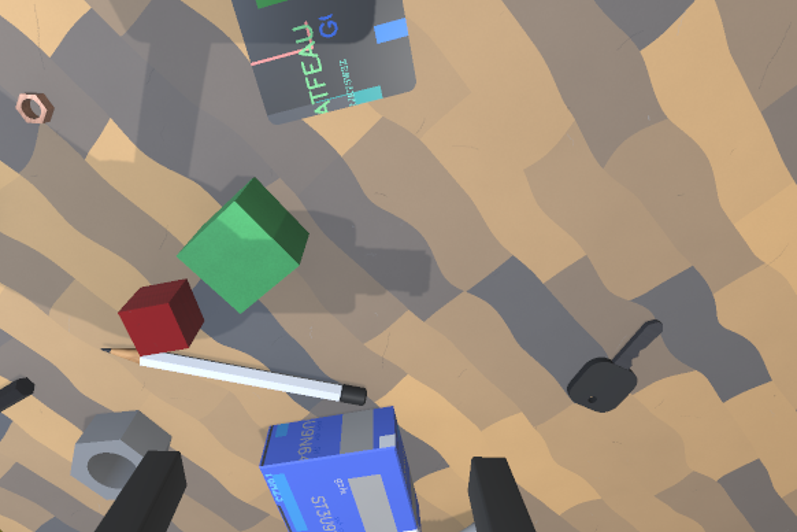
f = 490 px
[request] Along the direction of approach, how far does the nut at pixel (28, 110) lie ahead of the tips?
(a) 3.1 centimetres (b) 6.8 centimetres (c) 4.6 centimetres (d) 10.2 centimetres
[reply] (d)
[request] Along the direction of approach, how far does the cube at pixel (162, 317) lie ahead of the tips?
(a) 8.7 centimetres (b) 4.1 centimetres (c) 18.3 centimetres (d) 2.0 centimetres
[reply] (a)
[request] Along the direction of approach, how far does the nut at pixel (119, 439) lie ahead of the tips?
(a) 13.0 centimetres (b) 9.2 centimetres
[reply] (b)
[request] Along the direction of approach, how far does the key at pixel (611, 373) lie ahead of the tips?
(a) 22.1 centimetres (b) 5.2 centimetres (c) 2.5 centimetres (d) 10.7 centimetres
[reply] (d)
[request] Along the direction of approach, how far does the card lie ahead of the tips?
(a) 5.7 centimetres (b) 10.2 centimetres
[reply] (b)
